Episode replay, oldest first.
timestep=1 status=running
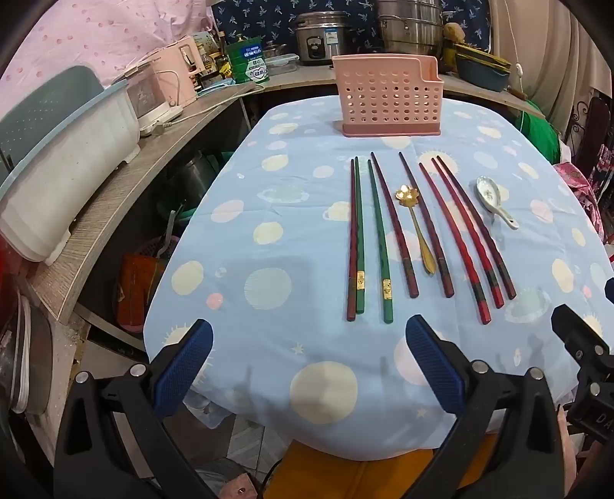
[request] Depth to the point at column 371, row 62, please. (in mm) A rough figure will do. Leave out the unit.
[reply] 264
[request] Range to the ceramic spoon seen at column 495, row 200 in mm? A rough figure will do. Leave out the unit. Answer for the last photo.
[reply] 233
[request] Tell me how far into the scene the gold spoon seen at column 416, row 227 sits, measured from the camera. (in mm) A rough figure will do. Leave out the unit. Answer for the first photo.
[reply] 237
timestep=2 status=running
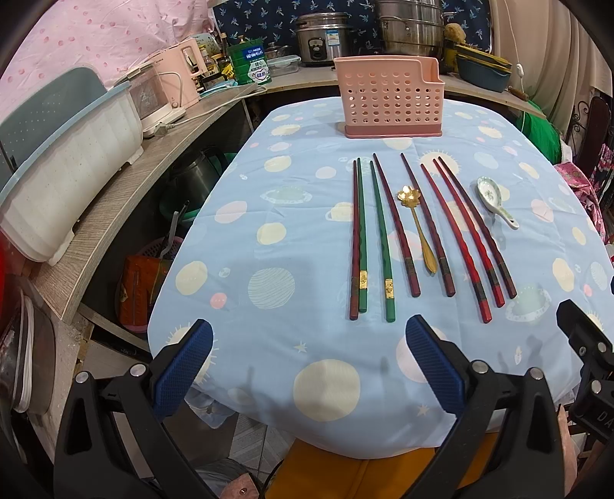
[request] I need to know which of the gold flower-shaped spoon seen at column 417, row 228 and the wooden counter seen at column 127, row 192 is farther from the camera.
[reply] wooden counter
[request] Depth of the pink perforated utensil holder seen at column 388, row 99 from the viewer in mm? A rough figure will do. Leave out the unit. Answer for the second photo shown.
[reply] 313
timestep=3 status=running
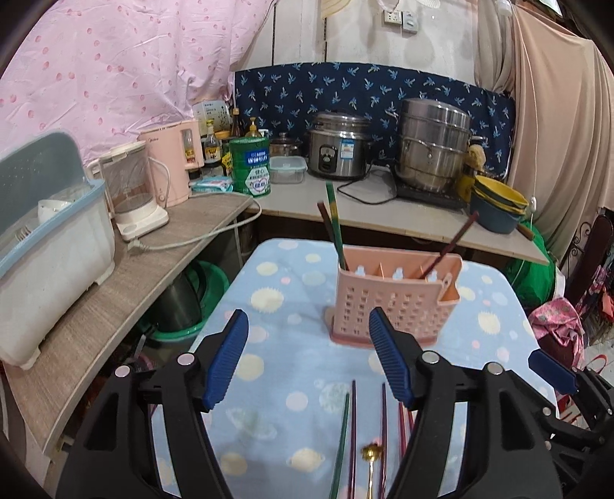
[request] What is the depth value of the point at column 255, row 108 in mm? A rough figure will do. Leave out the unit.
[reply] 1072
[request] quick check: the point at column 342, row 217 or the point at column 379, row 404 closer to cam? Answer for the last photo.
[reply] point at column 379, row 404
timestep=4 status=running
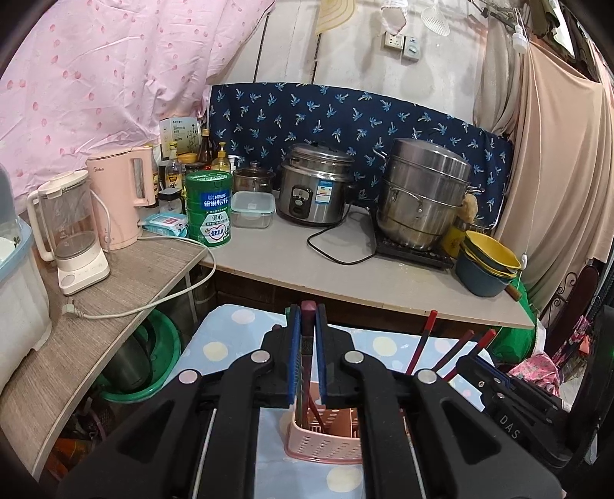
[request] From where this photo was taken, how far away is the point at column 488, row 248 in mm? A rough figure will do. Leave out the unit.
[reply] 666
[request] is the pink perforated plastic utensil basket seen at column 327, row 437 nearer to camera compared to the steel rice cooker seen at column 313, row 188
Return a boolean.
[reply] true
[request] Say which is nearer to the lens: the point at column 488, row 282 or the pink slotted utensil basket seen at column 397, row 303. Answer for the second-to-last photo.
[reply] pink slotted utensil basket seen at column 397, row 303
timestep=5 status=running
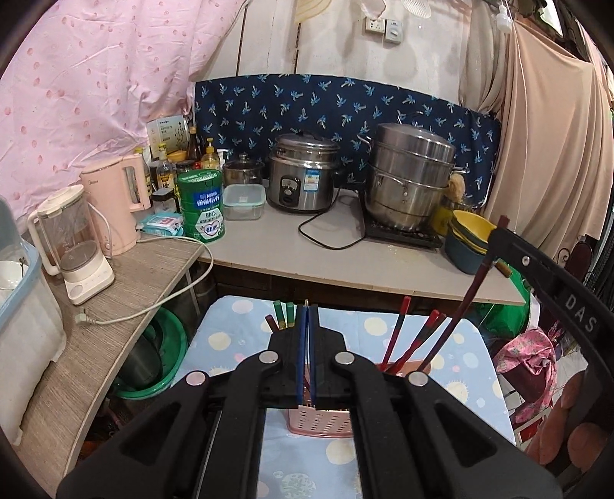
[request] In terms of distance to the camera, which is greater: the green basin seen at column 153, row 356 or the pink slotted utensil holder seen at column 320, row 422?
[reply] green basin
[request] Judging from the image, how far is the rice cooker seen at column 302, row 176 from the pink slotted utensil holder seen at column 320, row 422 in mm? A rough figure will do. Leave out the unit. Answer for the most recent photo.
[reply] 680
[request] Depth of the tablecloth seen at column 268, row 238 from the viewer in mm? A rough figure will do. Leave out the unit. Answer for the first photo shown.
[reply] 264
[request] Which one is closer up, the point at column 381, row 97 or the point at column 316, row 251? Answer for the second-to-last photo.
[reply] point at column 316, row 251
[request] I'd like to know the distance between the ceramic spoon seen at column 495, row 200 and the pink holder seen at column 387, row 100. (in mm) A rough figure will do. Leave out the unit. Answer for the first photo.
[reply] 228
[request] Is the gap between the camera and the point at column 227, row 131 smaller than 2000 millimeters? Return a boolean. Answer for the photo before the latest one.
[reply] true
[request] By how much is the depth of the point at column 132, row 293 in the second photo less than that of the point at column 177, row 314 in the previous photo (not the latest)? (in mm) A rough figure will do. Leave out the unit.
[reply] 236
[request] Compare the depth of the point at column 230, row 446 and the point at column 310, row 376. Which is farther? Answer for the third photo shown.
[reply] point at column 310, row 376
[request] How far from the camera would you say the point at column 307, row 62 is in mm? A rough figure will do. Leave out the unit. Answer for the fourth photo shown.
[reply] 848
